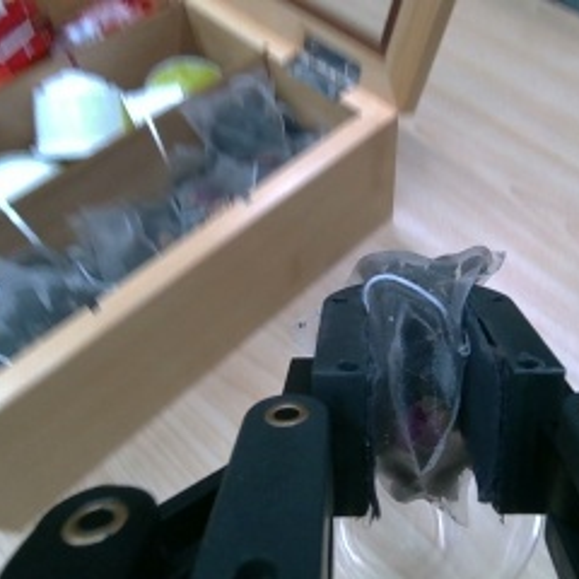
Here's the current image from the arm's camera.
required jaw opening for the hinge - 2 cm
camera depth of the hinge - 25 cm
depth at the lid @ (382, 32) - 24 cm
